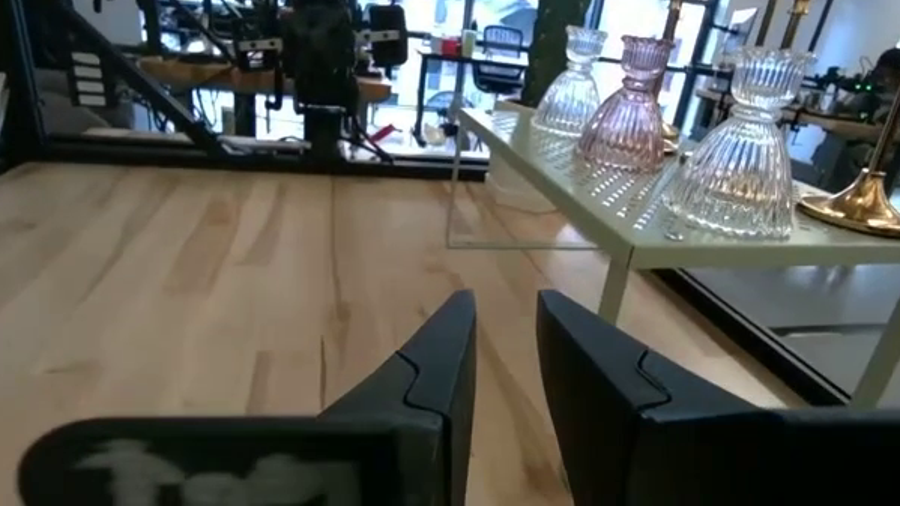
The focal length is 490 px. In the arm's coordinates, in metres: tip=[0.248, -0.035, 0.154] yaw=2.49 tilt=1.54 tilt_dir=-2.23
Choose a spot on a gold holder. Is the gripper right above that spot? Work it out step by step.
Gold holder: at (857, 210)
Going straight down, the gripper lands: below the picture
Gap right in the picture ≈ 0.219 m
Gap up in the picture ≈ 0.172 m
Picture right, in the arm's axes = (cos(yaw), sin(yaw)) = (cos(2.49), sin(2.49)) = (-0.795, 0.606)
Picture up, in the arm's axes = (-sin(yaw), cos(yaw)) = (-0.606, -0.795)
Move = gap right * picture right + gap up * picture up = 0.219 * (-0.795, 0.606) + 0.172 * (-0.606, -0.795) = (-0.278, -0.004) m
Target = tip + move = (0.248, -0.035) + (-0.278, -0.004) = (-0.030, -0.039) m
Distance to move = sqrt((-0.278)^2 + (-0.004)^2) = 0.278 m
Lined up (within 0.02 m)? 0.278 >= 0.02, so no
